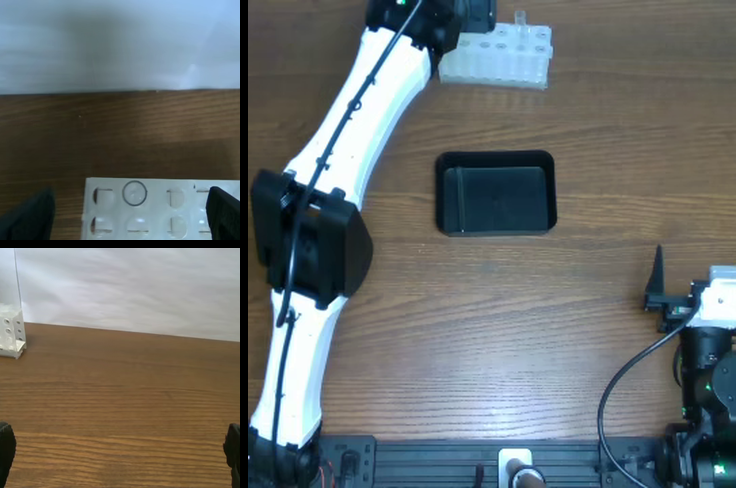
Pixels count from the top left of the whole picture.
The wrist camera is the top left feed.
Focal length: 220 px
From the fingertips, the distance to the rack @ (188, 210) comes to 0.105 meters.
